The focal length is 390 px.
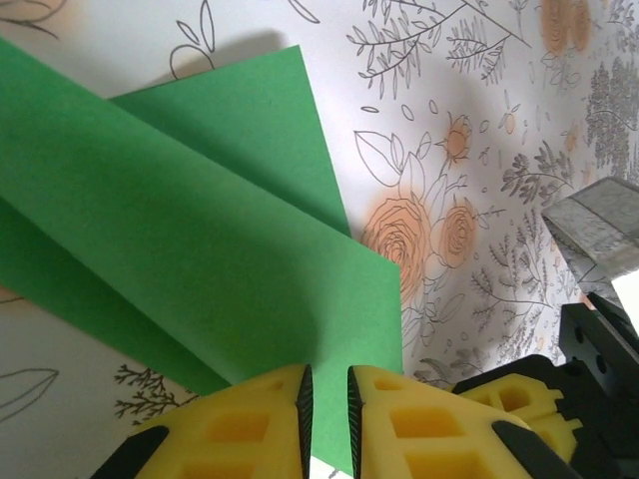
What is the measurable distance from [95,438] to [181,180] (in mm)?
54

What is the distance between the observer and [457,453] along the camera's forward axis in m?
0.057

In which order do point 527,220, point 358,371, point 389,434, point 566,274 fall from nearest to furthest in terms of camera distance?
1. point 389,434
2. point 358,371
3. point 527,220
4. point 566,274

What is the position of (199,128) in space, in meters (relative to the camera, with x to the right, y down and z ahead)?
(-0.026, -0.024, 0.083)

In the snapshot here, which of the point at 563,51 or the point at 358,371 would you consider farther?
the point at 563,51

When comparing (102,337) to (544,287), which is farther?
(544,287)

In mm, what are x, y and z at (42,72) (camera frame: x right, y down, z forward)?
(-44, -26, 60)

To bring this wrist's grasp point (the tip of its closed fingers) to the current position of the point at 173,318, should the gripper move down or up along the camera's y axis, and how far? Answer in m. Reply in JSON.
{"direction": "up", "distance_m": 0.018}

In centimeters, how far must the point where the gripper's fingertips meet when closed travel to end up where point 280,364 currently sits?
1.4

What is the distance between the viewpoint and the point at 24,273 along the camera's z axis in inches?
2.59

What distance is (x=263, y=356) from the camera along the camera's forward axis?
0.316ft

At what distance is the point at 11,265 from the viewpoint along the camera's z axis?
0.064 metres

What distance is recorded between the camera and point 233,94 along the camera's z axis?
86mm

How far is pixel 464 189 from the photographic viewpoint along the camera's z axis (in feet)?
0.531

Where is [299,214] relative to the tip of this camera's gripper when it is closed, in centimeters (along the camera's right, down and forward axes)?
(-0.8, -4.1, 0.1)

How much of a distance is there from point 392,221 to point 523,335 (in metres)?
0.149

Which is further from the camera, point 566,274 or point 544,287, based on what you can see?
point 566,274

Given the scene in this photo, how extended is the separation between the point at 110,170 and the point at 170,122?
1.7 centimetres

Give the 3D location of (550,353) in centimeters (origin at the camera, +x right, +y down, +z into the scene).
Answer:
(15.8, 7.9, 26.7)

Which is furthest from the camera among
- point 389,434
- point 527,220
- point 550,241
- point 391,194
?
point 550,241

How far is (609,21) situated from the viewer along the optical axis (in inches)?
10.50

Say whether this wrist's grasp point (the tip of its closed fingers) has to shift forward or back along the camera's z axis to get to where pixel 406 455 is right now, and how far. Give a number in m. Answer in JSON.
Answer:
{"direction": "back", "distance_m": 0.037}

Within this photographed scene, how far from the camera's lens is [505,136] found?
0.593 ft

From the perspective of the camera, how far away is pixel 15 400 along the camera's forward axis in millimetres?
67

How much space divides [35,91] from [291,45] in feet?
0.189

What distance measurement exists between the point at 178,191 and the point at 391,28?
3.42 inches

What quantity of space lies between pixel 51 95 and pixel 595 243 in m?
0.121
